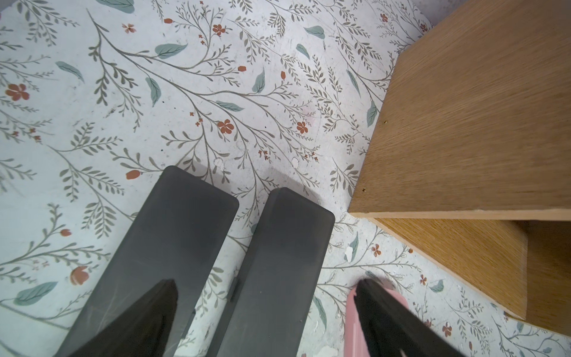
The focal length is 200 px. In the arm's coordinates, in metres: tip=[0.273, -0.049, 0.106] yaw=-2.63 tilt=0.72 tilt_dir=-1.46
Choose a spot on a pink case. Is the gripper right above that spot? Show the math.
Pink case: pixel (355, 345)
Spot straight below the gripper: (237, 253)
Gap right in the picture ≈ 0.122 m
Gap up in the picture ≈ -0.088 m
Picture right, in the arm's axes = (cos(yaw), sin(yaw)) = (cos(-2.63), sin(-2.63)) = (-0.872, -0.490)
Picture up, in the arm's axes = (-sin(yaw), cos(yaw)) = (0.490, -0.872)
Move = gap right × picture right + gap up × picture up = 0.122 × (-0.872, -0.490) + (-0.088) × (0.490, -0.872) = (-0.150, 0.017) m
Target = tip + move = (0.273, -0.049) + (-0.150, 0.017) = (0.123, -0.032) m
Length of the move = √((-0.150)² + 0.017²) = 0.151 m
Lined up (within 0.02 m)? 0.151 ≥ 0.02, so no
